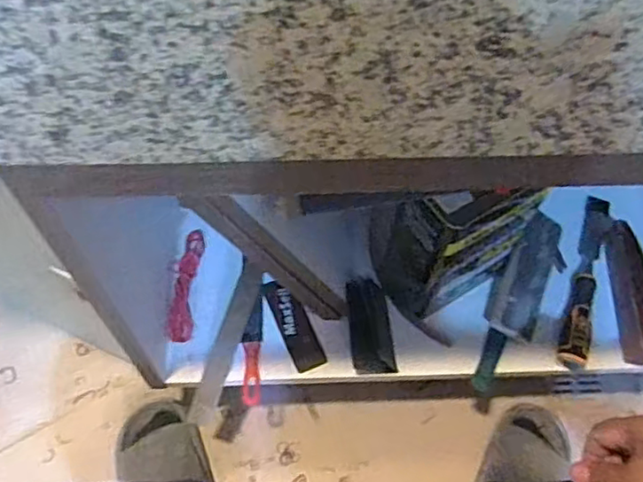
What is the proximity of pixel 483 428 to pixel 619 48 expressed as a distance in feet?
2.47

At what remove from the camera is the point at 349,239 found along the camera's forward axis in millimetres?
885

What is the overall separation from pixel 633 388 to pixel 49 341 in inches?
36.16

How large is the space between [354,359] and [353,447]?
20.5 cm

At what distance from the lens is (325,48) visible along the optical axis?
0.29 metres

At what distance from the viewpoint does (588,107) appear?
32.9 cm

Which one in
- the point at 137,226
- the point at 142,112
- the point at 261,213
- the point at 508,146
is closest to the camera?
the point at 142,112

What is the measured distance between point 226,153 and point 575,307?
64.6 cm

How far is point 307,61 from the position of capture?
0.29m

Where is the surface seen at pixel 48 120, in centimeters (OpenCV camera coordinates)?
(-13.8, -6.1, 32.3)

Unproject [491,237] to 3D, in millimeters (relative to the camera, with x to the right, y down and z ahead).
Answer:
(204, -4, 753)

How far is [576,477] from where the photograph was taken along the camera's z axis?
510 millimetres

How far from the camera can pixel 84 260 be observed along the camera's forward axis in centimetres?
81.1

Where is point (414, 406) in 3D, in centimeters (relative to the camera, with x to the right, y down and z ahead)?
(14.2, 25.1, 95.8)

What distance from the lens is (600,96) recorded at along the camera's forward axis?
321 millimetres

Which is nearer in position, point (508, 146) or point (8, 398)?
point (508, 146)

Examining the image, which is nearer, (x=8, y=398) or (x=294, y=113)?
(x=294, y=113)

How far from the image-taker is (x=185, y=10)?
26.6cm

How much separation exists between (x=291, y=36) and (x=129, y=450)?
74.6 centimetres

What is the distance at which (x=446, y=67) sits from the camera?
11.80 inches

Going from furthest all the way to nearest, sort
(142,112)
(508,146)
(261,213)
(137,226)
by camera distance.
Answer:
(137,226)
(261,213)
(508,146)
(142,112)

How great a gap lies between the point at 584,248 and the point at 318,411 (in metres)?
0.46
